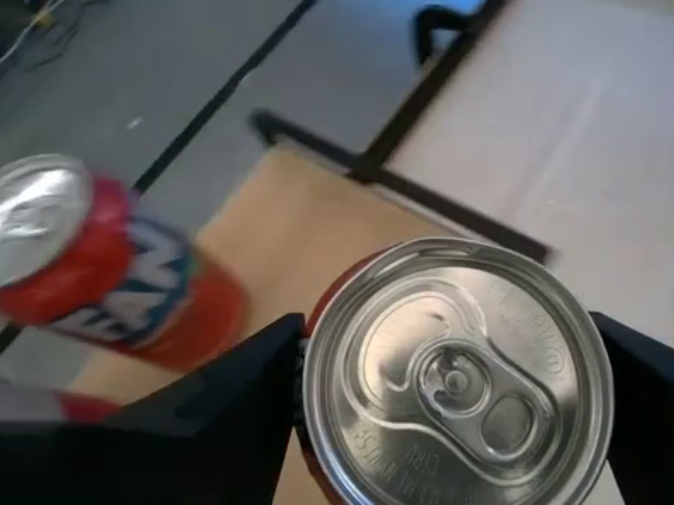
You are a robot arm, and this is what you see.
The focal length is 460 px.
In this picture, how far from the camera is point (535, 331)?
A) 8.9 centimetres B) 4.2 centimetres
A
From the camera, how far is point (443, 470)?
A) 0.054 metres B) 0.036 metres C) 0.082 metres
C
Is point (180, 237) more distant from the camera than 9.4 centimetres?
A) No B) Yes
B
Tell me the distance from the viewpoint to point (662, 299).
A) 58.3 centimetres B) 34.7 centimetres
B
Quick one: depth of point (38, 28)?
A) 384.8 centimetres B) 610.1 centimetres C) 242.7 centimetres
C
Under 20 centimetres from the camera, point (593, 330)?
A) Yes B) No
A
